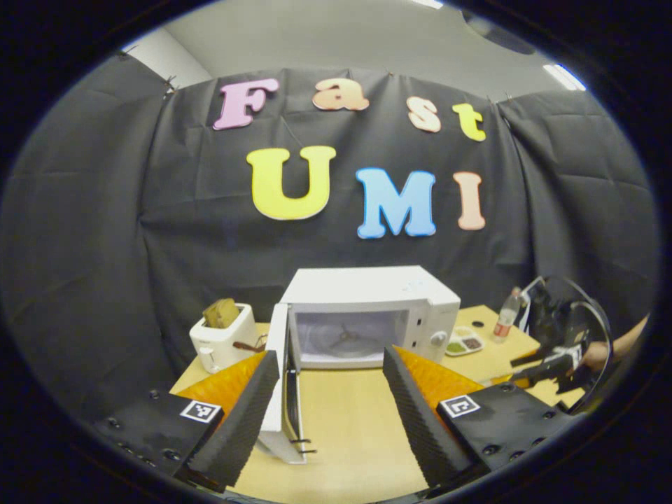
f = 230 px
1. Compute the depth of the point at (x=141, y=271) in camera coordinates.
0.637 m
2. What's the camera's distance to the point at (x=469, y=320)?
0.775 m
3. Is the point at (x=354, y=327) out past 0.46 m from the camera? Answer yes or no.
yes
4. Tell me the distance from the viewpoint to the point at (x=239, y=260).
0.807 m
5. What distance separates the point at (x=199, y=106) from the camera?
0.665 m
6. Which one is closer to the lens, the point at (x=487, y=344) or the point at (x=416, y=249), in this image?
the point at (x=487, y=344)
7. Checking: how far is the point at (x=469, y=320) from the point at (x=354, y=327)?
0.491 m
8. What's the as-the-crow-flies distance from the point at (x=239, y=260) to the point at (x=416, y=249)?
0.738 m
